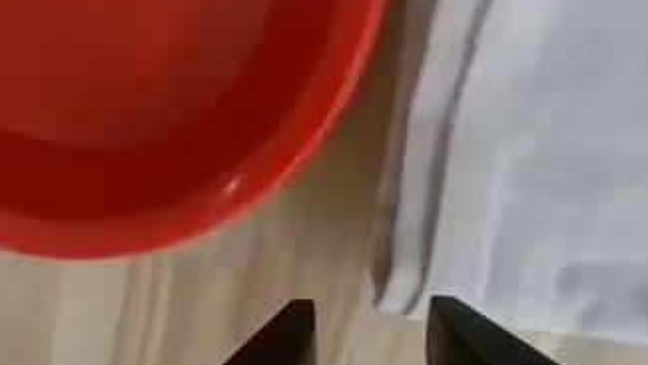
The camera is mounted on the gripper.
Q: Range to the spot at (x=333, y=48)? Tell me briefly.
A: About 0.133 meters.
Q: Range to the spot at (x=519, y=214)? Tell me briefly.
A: About 0.154 meters.
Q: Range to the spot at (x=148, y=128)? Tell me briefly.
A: About 0.155 meters.
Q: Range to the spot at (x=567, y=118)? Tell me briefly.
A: About 0.149 meters.
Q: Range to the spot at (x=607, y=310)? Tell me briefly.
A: About 0.165 meters.
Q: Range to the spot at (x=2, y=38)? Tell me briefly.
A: About 0.149 meters.
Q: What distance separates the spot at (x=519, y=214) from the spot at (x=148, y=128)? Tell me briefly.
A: Estimated: 0.091 meters.
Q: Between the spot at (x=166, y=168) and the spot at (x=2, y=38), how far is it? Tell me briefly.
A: Around 0.048 meters.
